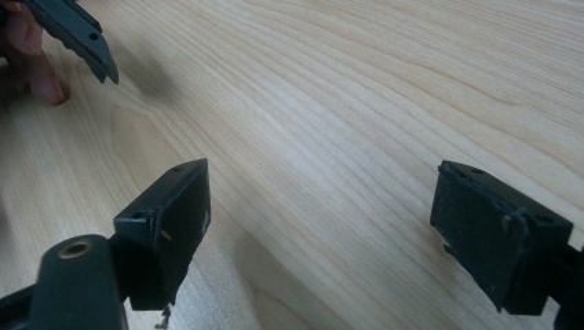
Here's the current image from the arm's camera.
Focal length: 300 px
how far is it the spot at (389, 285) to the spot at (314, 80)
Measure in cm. about 10.1 cm
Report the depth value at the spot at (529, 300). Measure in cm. about 6.2 cm
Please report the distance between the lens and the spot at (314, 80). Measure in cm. about 15.2 cm
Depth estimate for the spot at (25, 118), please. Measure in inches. about 6.6 in
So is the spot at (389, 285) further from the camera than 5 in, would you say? no
